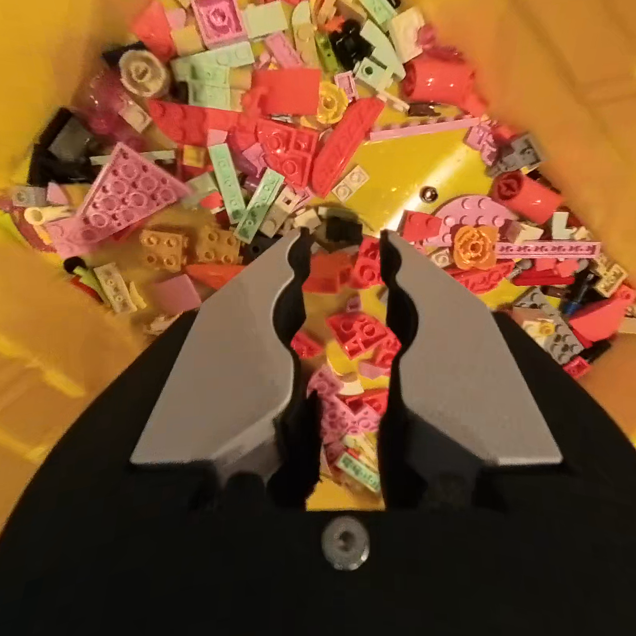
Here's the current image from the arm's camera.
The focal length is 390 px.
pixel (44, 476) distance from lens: 6.8 cm.
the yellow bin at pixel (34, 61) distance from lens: 12.7 cm.
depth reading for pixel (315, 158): 16.1 cm.
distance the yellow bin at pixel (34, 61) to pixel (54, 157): 3.7 cm.
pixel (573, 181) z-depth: 15.5 cm.
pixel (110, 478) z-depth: 6.7 cm.
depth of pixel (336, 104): 15.0 cm.
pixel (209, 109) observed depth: 15.3 cm.
